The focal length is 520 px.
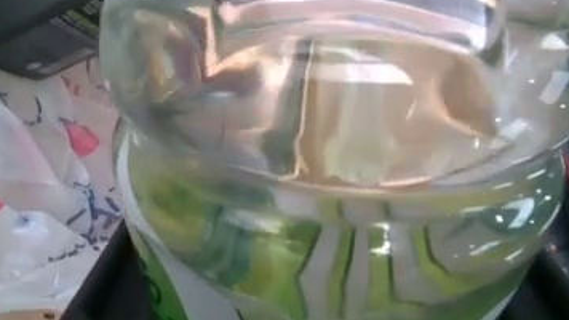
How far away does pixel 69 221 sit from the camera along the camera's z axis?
240 millimetres

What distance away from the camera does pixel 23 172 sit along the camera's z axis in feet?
0.743

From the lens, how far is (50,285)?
174mm

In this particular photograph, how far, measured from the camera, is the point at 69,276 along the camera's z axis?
0.612ft

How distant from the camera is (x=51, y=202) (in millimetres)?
235

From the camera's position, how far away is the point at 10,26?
0.245 metres

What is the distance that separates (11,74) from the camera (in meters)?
0.282

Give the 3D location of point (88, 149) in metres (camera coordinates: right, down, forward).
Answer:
(-0.116, -0.006, 0.310)

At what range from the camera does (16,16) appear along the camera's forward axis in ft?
0.799

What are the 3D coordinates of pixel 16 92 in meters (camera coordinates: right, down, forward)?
(-0.144, -0.036, 0.280)

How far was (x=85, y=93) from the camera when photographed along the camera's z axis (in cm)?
33.6
